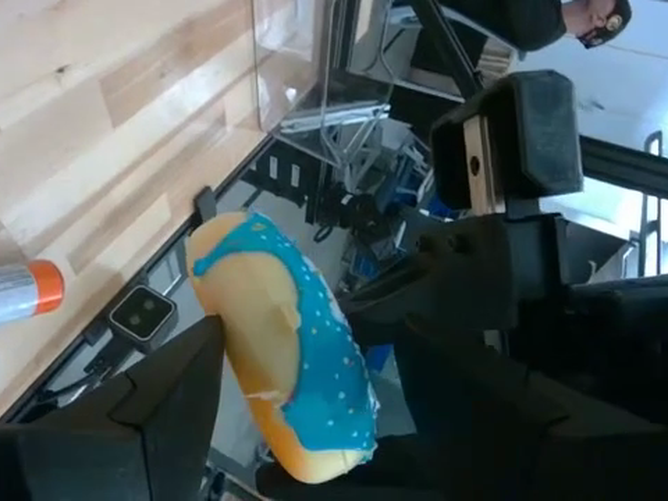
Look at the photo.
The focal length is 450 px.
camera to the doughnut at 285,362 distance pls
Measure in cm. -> 10.5cm
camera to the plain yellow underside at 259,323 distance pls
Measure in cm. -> 10.6cm
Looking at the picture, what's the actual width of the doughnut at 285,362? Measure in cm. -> 3.1cm
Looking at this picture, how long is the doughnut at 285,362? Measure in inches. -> 2.9in
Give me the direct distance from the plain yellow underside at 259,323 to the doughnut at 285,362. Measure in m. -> 0.011m
